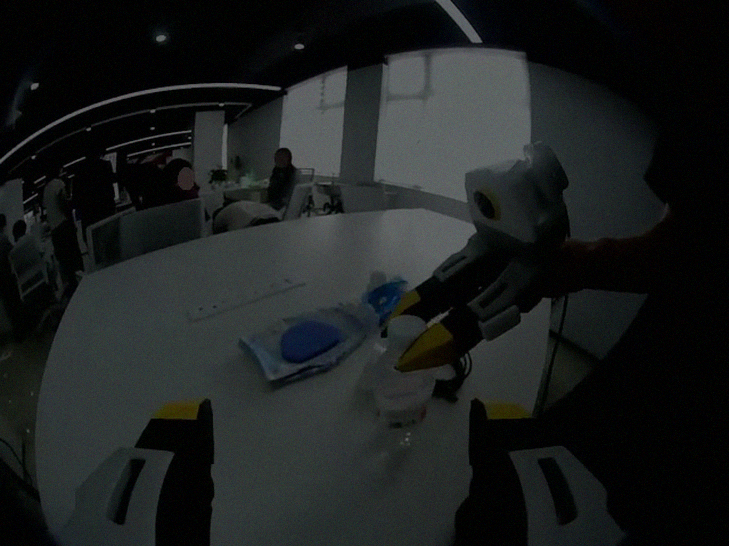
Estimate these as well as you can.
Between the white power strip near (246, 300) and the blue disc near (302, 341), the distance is 205 mm.
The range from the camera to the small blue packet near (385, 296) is 499 mm.
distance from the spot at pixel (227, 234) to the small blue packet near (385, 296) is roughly 780 mm
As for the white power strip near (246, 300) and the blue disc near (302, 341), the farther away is the white power strip.
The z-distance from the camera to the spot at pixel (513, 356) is 373 mm.
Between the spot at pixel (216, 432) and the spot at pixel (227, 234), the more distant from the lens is the spot at pixel (227, 234).
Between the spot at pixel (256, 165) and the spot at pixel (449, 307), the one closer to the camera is the spot at pixel (449, 307).
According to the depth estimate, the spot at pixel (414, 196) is 2561 mm from the camera.
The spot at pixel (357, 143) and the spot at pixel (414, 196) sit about 1165 mm from each other.
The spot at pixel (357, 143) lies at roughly 2882 mm from the camera.
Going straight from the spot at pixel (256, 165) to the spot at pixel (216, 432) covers 5635 mm.
